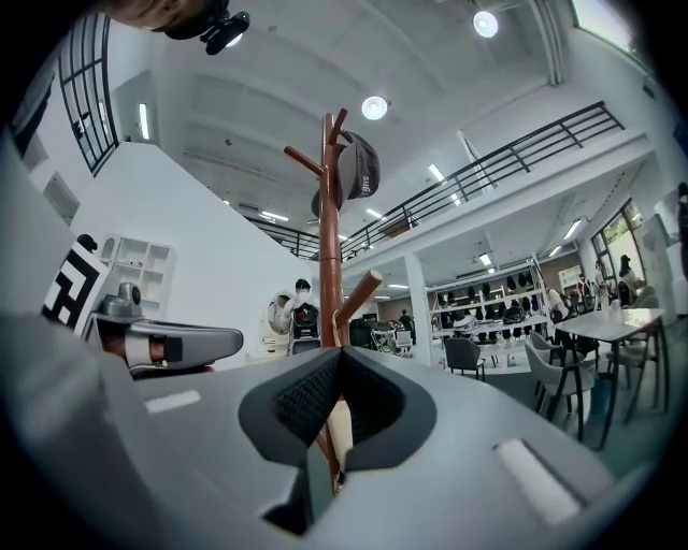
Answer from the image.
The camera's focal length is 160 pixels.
- distance the surface at (x=373, y=120) to the surface at (x=299, y=205): 4.13m
- lens-to-surface at (x=285, y=353) distance: 1.70m
- the surface at (x=357, y=323) depth value: 2.98m
- the surface at (x=373, y=120) camera distance: 2.98m
- range the surface at (x=357, y=323) to the surface at (x=430, y=326): 1.33m
- farther target (the surface at (x=425, y=132), the surface at (x=299, y=205)): the surface at (x=299, y=205)
